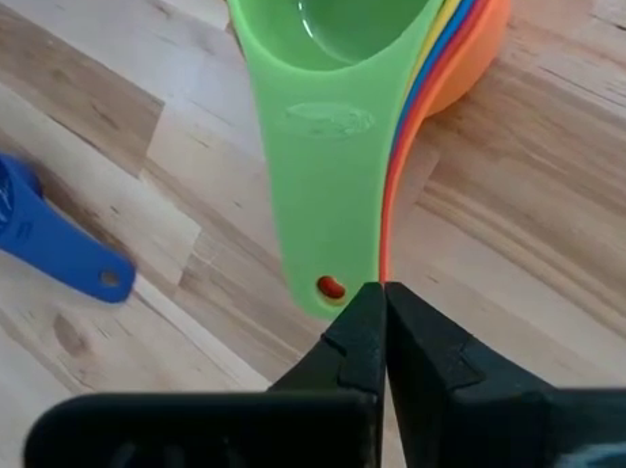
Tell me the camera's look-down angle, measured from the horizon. 62°
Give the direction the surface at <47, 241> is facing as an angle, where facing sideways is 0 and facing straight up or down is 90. 79°
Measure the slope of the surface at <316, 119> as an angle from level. 8°
